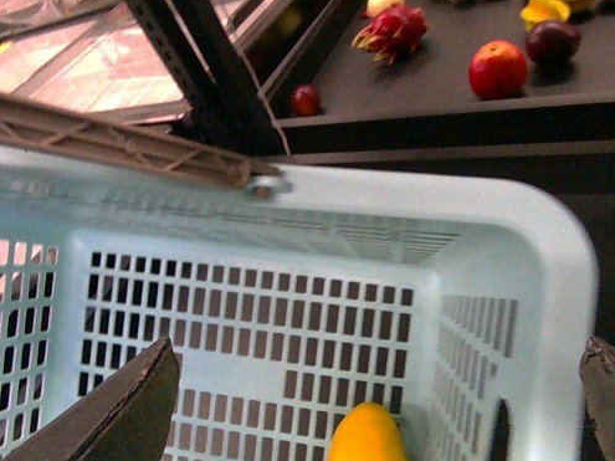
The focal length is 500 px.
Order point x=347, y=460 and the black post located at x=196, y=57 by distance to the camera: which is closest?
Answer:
Point x=347, y=460
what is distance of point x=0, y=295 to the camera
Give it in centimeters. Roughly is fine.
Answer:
38 cm
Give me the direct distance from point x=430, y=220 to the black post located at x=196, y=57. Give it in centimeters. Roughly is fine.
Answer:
72 cm
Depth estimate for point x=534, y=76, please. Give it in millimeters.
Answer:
832 mm
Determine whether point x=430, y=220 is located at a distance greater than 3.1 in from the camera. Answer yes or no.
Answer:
Yes
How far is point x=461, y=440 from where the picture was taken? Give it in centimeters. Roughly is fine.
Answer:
26 cm
